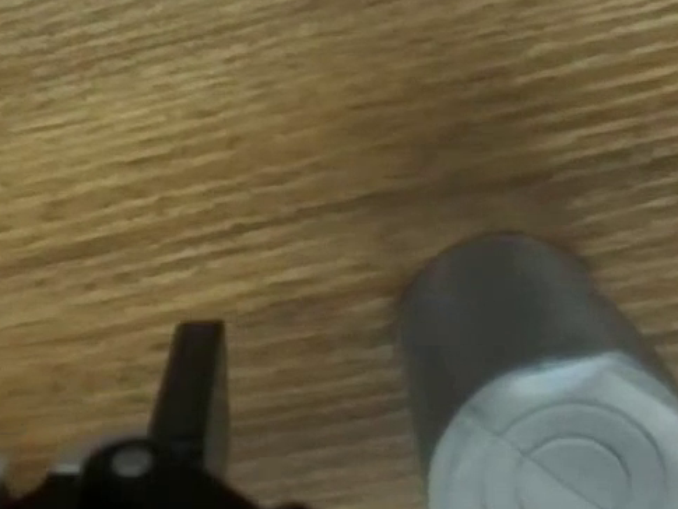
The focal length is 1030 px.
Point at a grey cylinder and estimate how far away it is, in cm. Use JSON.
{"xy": [565, 449], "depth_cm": 14.8}
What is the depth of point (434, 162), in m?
0.207
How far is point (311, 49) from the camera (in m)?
0.200
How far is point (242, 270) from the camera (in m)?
0.215
